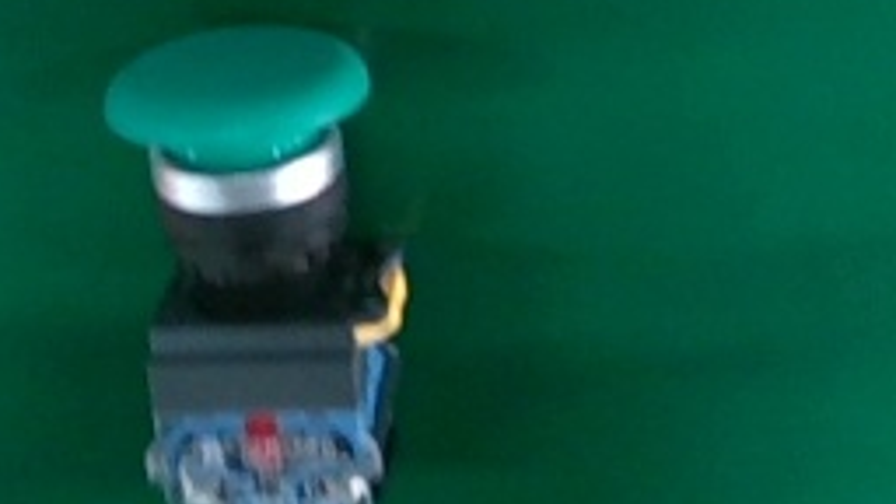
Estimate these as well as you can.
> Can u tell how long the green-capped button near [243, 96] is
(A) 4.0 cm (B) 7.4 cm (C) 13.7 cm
(A) 4.0 cm
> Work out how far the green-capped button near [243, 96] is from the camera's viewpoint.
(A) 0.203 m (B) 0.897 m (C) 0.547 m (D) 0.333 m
(A) 0.203 m
